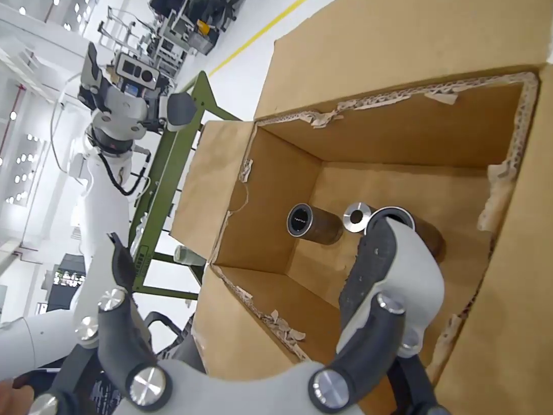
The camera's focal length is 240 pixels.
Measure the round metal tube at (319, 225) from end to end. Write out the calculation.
True size ~ 8.6 cm
Opposite edges: (288, 217), (342, 231)
Size in the image = sqrt((342 - 288)**2 + (231 - 217)**2) = 56 px
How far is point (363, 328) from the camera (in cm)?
6.9
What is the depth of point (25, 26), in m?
3.824
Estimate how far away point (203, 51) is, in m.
3.891
